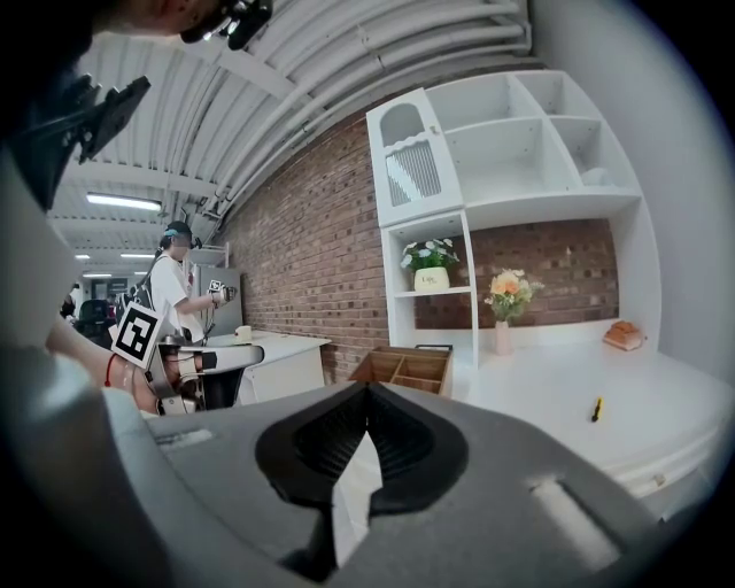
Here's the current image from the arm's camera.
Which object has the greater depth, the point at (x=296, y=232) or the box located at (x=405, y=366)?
the point at (x=296, y=232)
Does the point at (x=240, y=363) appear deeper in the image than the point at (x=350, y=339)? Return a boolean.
false
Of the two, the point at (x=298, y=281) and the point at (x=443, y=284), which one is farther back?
the point at (x=298, y=281)
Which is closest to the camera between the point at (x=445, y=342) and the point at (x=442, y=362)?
the point at (x=442, y=362)
